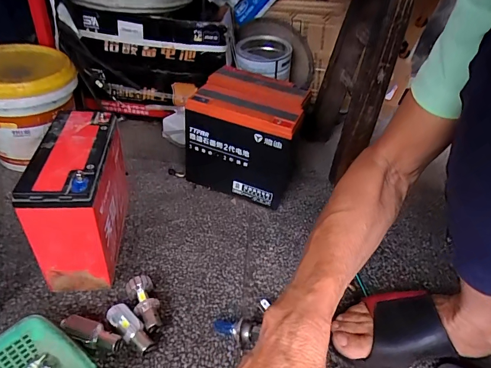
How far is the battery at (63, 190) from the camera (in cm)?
47.9
